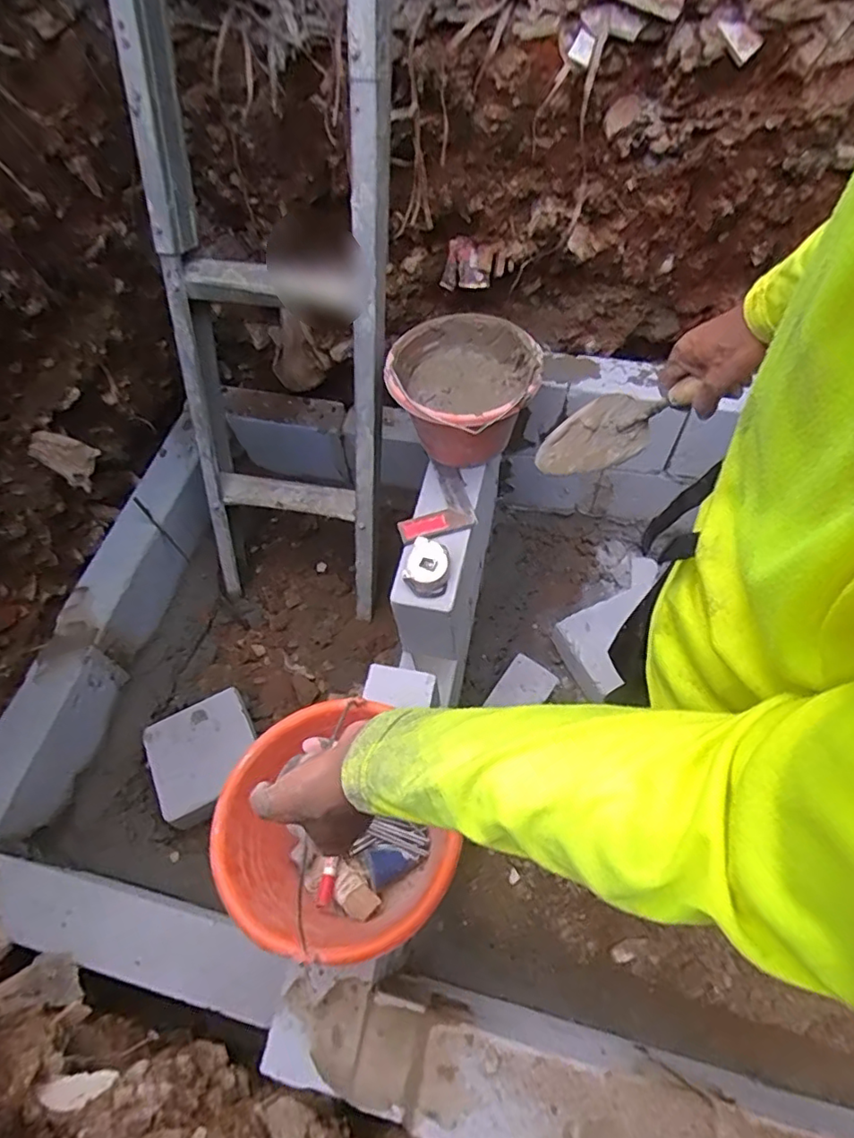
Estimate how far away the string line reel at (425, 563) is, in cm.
89.2
